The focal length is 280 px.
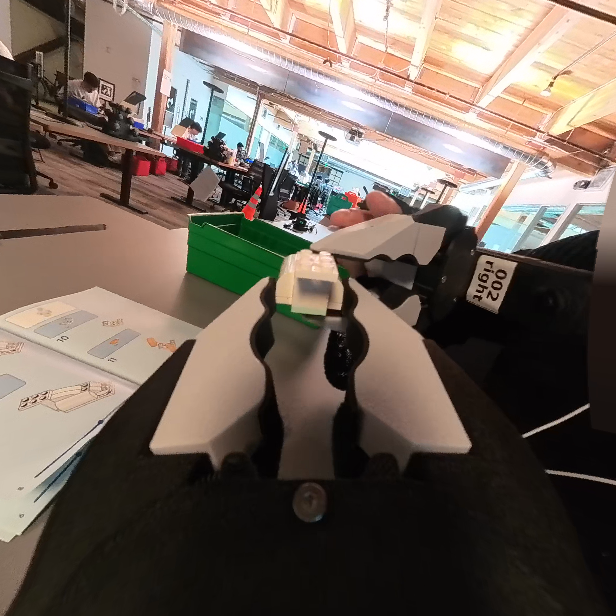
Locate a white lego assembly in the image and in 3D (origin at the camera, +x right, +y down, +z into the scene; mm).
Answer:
[313,266], at (3, -18, 122)

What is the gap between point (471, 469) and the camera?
0.058 m

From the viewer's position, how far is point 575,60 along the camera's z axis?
3391 millimetres

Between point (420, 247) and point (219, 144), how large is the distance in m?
4.769

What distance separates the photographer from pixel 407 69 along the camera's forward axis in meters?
4.712

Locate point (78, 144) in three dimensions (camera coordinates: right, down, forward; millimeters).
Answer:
(-3736, -2676, 4728)

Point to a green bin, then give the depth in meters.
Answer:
(231, 253), 0.479 meters

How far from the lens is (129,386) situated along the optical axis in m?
0.245

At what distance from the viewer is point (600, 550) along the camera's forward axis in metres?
0.161

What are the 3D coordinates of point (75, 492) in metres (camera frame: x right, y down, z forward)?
(-0.045, 0.036, 0.056)

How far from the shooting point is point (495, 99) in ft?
15.010

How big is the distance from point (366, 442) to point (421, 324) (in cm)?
15.8

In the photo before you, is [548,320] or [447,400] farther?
[548,320]

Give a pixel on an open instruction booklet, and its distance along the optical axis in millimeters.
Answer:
(48, 373), 220 millimeters

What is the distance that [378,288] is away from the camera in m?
0.206

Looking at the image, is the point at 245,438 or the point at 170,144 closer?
the point at 245,438

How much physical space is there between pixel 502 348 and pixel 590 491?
133mm

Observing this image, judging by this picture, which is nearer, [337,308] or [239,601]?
[239,601]

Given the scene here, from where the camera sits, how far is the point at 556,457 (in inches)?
8.29

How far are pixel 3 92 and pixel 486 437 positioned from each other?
2341 millimetres
